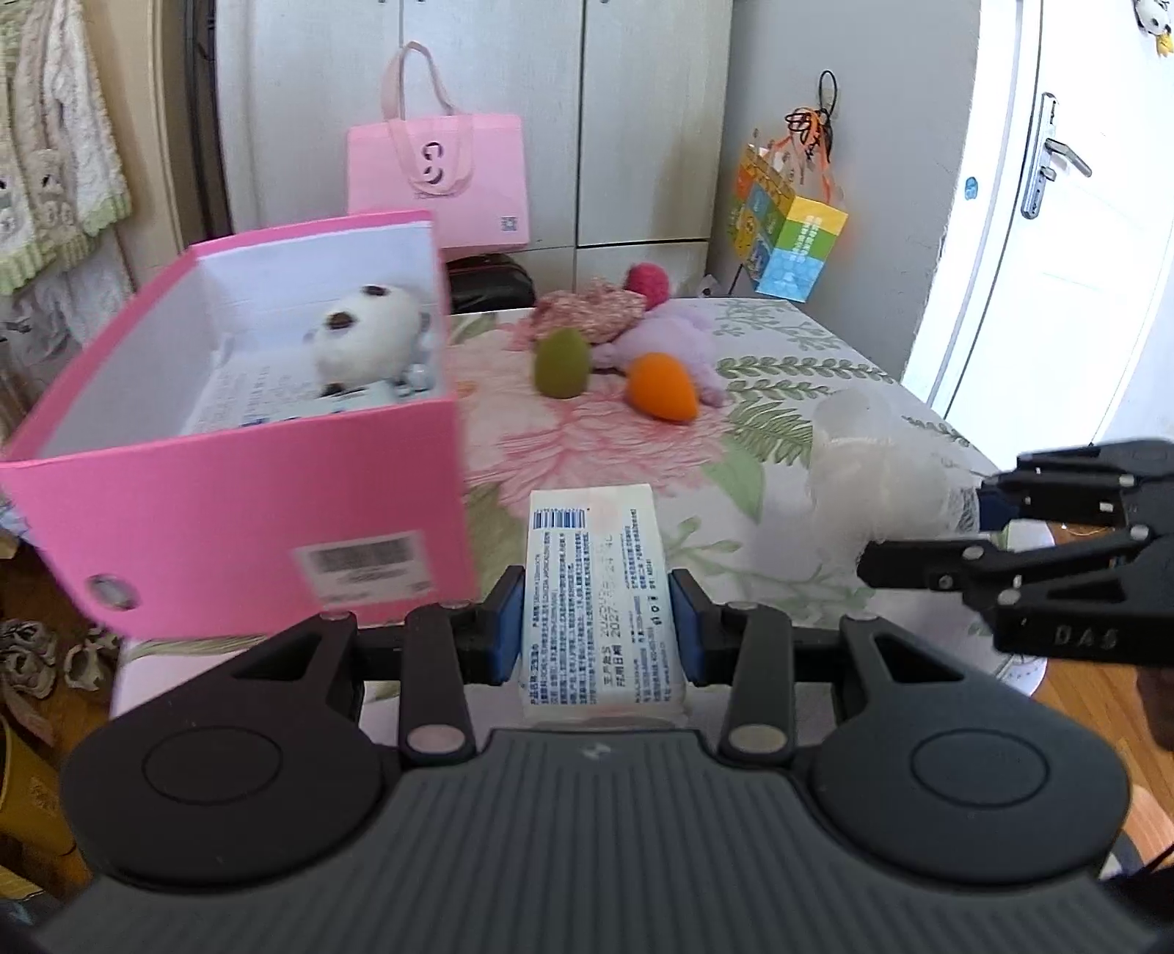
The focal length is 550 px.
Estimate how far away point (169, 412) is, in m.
0.289
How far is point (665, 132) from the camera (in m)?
1.032
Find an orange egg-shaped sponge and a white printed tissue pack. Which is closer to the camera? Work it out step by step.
Orange egg-shaped sponge: at (662, 389), depth ~ 34.8 cm
White printed tissue pack: at (596, 627), depth ~ 12.7 cm
Comparison: 12.7 < 34.8
Closer: white printed tissue pack
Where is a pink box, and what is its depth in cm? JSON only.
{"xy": [213, 531], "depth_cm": 16.4}
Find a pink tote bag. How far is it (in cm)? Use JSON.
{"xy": [458, 166], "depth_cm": 83.7}
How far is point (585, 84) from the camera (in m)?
0.910
